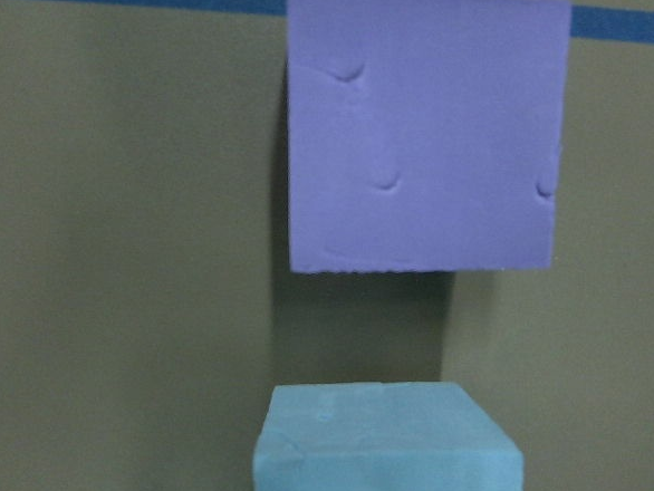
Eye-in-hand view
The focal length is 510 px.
camera-to-surface at x=42, y=83 distance: 0.157 m.
Distance (the surface at x=131, y=444, the surface at x=402, y=152): 0.144 m.
camera depth of the surface at x=569, y=164: 0.176 m.
lens-to-surface at x=402, y=152 distance: 0.111 m.
the surface at x=131, y=444 depth (from camera): 0.184 m.
